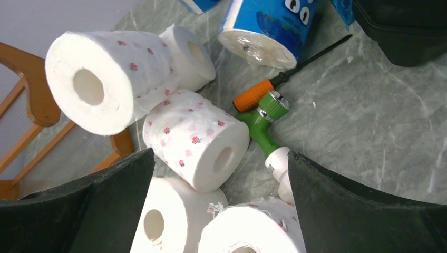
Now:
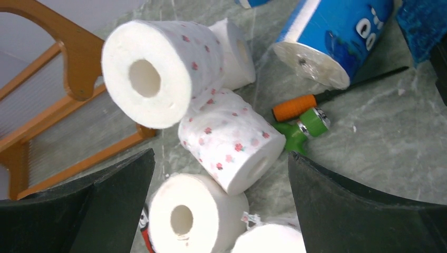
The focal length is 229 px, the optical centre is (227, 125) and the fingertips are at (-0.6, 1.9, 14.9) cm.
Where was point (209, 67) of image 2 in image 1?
[154, 68]
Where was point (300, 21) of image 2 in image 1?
[234, 9]
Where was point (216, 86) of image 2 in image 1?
[170, 87]
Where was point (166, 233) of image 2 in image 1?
[142, 241]
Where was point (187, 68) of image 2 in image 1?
[123, 68]
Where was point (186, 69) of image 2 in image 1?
[122, 69]
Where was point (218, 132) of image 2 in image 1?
[176, 130]
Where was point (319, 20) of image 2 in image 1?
[249, 4]
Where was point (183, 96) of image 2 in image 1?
[127, 96]
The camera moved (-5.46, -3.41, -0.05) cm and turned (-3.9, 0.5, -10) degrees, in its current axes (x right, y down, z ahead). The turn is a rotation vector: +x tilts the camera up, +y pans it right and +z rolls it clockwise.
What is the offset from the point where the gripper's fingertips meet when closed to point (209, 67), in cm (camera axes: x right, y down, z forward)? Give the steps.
Same point in image 1: (154, 68)
Lens distortion: small
Without the rotation = (154, 68) rotated by (3.9, -0.5, 10) degrees = (163, 39)
Parallax in x = 163 - 209 = -46 px
Pixels from centre = 163 - 227 = -64 px
Depth = (focal length * move right - pixels from centre * move ahead) / parallax = (229 * (-5.46) - (-64) * (-0.05)) / (-46) = (-1250.34 - 3.2) / (-46) = -1253.54 / (-46) = 27.3 cm
Right of the camera = (x - centre x) * depth / focal length = (209 - 227) * 27.3 / 229 = -2.1 cm
Down from the camera = (y - centre y) * depth / focal length = (67 - 125) * 27.3 / 229 = -6.9 cm
From the fingertips = (right, down, depth) - fingertips = (-2.1, -6.9, 27.3) - (-0.6, 1.9, 14.9) = (-1.5, -8.8, 12.4) cm
Between the fingers? no
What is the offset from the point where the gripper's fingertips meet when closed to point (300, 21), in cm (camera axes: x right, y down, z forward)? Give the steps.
Same point in image 1: (234, 9)
Lens distortion: small
Without the rotation = (234, 9) rotated by (3.9, -0.5, 10) degrees = (254, -8)
Parallax in x = 254 - 300 = -46 px
Pixels from centre = 254 - 227 = 27 px
Depth = (focal length * move right - pixels from centre * move ahead) / parallax = (229 * (-5.46) - 27 * (-0.05)) / (-46) = (-1250.34 - (-1.35)) / (-46) = -1248.99 / (-46) = 27.2 cm
Right of the camera = (x - centre x) * depth / focal length = (300 - 227) * 27.2 / 229 = 8.7 cm
Down from the camera = (y - centre y) * depth / focal length = (21 - 125) * 27.2 / 229 = -12.4 cm
From the fingertips = (right, down, depth) - fingertips = (8.7, -12.4, 27.2) - (-0.6, 1.9, 14.9) = (9.3, -14.3, 12.3) cm
Between the fingers? no
